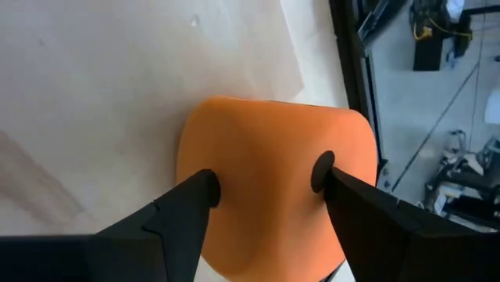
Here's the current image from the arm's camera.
Where does the orange die seen at (266, 141) sit laterally compared with the fingertips, in cm? Reply in plain English.
Measured left/right from the fingertips, the orange die seen at (266, 141) sits 0.5 cm left.
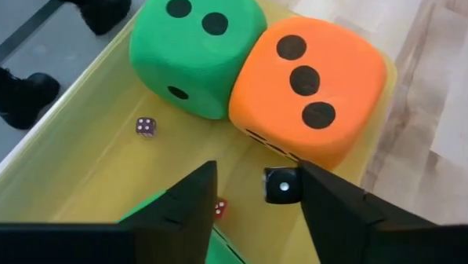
Where does the yellow tray seen at (85, 181) sit laterally compared with the fingertips, in cm? Reply in plain English.
Measured left/right from the fingertips, the yellow tray seen at (85, 181) sits 13.6 cm left.
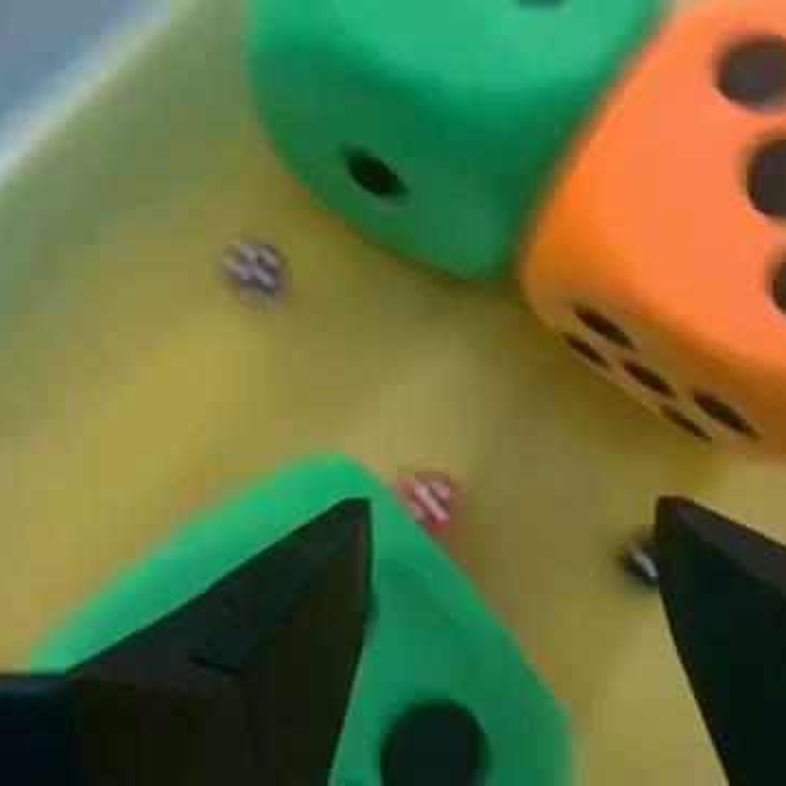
Where does the green die seen at (433, 634) sit laterally compared with the fingertips, in cm? Reply in plain English.
Measured left/right from the fingertips, the green die seen at (433, 634) sits 1.4 cm left.
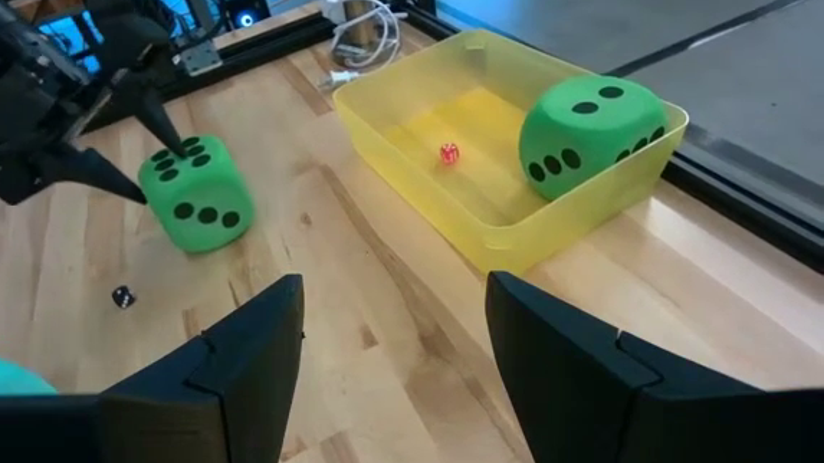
Where does the tiny black cube seen at (121, 298) sit laterally compared with the fingertips, in cm? Reply in plain English.
Measured left/right from the fingertips, the tiny black cube seen at (121, 298) sits 21.8 cm left.
